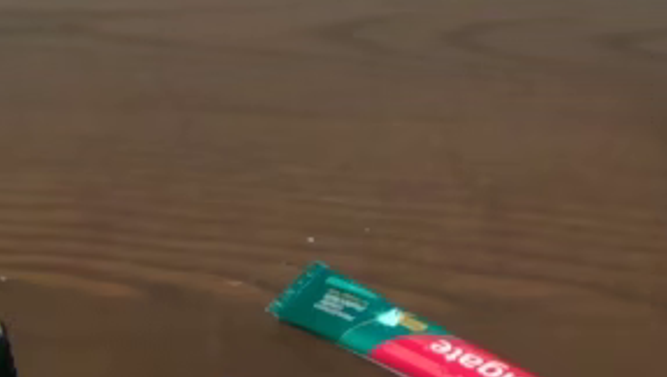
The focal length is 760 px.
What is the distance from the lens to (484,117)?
17.44 inches

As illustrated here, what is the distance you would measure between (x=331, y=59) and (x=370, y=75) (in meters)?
0.033

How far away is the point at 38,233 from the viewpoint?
36.5 centimetres

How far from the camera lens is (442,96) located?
462 mm

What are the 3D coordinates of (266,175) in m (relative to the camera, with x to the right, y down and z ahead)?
(-0.035, -0.008, 0.400)

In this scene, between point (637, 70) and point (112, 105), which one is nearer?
point (112, 105)

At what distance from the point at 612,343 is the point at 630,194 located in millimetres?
102

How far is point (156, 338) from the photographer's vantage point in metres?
0.318

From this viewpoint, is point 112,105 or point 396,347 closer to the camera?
point 396,347

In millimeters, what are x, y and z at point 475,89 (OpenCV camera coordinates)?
(89, -62, 467)

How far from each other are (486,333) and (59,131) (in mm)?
264

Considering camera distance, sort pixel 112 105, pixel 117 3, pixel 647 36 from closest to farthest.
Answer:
pixel 112 105
pixel 647 36
pixel 117 3

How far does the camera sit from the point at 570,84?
0.472 m

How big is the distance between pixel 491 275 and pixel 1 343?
10.69 inches

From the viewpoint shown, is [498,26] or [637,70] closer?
[637,70]

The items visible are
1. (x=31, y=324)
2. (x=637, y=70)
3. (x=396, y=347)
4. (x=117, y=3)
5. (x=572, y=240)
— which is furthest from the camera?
(x=117, y=3)

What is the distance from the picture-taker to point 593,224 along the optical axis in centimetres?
36.9

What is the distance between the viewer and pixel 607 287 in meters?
0.337

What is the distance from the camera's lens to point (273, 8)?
0.556m

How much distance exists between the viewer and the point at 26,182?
39.7cm

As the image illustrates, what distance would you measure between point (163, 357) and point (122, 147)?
0.150 m

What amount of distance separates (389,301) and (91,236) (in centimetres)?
14.4

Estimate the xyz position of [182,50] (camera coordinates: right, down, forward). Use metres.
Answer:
(-0.102, -0.094, 0.508)
